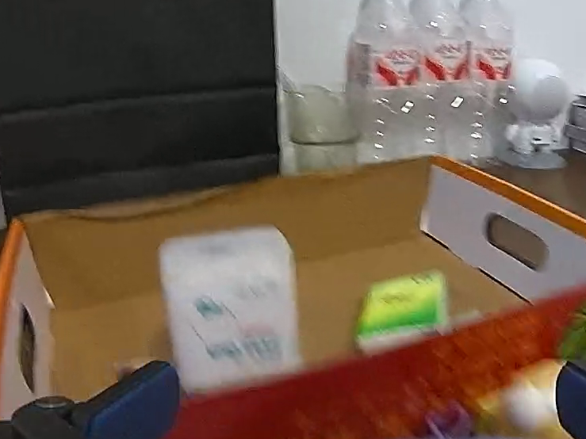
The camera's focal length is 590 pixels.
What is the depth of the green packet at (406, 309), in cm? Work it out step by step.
Real size ~ 5.4 cm
Opposite edges: (357, 320), (447, 301)
Size in the image = sqrt((447 - 357)**2 + (320 - 301)**2) = 92 px
Depth = focal length * real size / size in the image = 590 * 5.4 / 92 = 34.6 cm
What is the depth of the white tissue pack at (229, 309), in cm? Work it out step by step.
Real size ~ 6.3 cm
Opposite edges: (167, 318), (296, 300)
Size in the image = sqrt((296 - 167)**2 + (318 - 300)**2) = 130 px
Depth = focal length * real size / size in the image = 590 * 6.3 / 130 = 28.6 cm
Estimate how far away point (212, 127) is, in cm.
50.0
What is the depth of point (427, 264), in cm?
46.0
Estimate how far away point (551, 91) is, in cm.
68.9
